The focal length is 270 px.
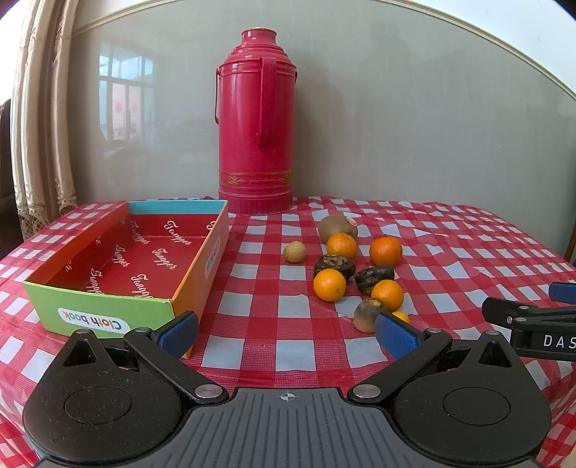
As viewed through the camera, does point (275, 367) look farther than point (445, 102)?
No

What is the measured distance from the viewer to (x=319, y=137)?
1.855 ft

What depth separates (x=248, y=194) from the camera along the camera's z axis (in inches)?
18.28

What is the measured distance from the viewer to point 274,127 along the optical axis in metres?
0.415

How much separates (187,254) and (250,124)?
238mm

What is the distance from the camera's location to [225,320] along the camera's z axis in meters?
0.227

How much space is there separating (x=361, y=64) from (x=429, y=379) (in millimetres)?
637

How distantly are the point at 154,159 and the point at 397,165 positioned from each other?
1.935 feet

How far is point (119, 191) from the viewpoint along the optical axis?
0.599m

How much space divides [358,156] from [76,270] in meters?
0.582

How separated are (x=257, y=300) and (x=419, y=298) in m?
0.171

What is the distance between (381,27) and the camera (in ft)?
1.450

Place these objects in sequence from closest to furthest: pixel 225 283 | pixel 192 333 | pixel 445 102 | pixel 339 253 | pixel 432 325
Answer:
pixel 192 333, pixel 432 325, pixel 225 283, pixel 339 253, pixel 445 102

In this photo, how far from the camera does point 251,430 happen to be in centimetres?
4.8

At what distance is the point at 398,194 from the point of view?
62.0cm

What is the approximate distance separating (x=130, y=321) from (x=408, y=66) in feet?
2.314

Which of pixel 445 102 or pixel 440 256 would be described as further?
pixel 445 102

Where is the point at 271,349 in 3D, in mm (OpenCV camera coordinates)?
(-13, 78, 199)

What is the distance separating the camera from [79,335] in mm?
73

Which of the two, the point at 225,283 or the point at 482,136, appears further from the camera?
the point at 482,136

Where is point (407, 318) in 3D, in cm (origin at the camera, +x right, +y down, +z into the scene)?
(10.3, 6.0, 21.1)

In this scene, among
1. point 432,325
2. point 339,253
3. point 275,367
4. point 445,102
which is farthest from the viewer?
point 445,102

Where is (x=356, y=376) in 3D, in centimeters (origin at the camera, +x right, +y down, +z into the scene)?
(4.9, 9.2, 17.5)
